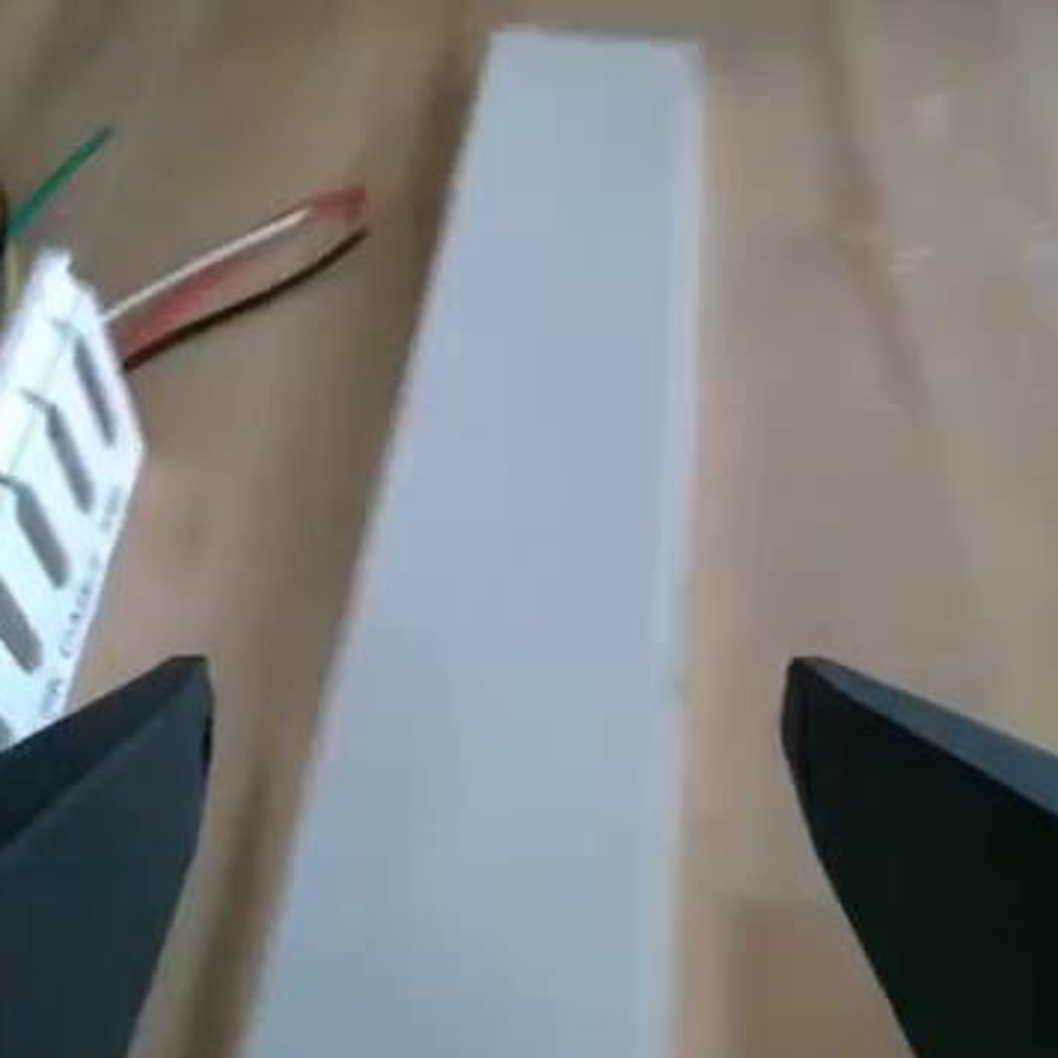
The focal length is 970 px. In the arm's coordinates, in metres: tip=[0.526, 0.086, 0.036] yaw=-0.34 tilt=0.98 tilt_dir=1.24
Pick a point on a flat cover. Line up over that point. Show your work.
Flat cover: pixel (548, 536)
Spot straight below the gripper: (491, 827)
Error right in the picture ≈ 0.011 m
Error up in the picture ≈ 0.052 m
Picture right, in the arm's axes = (cos(yaw), sin(yaw)) = (cos(-0.34), sin(-0.34)) = (0.943, -0.333)
Picture up, in the arm's axes = (-sin(yaw), cos(yaw)) = (0.333, 0.943)
Move = error right × picture right + error up × picture up = 0.011 × (0.943, -0.333) + 0.052 × (0.333, 0.943) = (0.028, 0.045) m
Goal = tip + move = (0.526, 0.086) + (0.028, 0.045) = (0.554, 0.131) m
Length of the move = √(0.028² + 0.045²) = 0.053 m
Lined up to begin with (within 0.02 m)? 0.053 ≥ 0.02, so no
